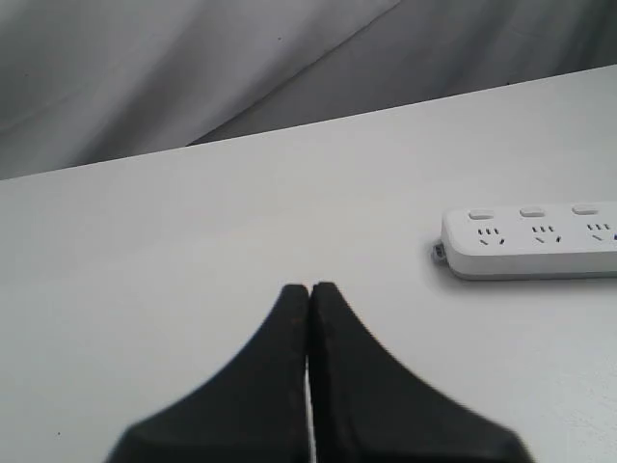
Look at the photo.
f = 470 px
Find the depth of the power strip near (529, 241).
36.5 cm

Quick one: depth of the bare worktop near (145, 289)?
42.2 cm

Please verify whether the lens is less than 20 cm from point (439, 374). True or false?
false

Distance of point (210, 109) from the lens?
81.9 cm

